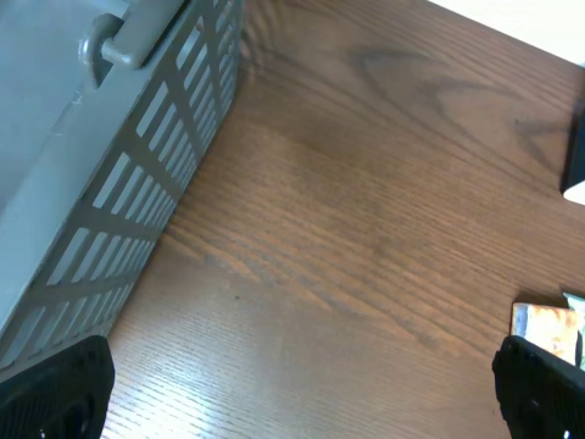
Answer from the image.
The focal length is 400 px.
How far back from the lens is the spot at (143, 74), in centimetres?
14.6 cm

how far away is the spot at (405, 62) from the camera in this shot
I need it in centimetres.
42.1 cm

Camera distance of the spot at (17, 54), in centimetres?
36.3 cm

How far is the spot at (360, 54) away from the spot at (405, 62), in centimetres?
5.0 cm

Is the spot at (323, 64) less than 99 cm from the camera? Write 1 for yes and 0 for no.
1

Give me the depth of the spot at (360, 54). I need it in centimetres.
41.8 cm

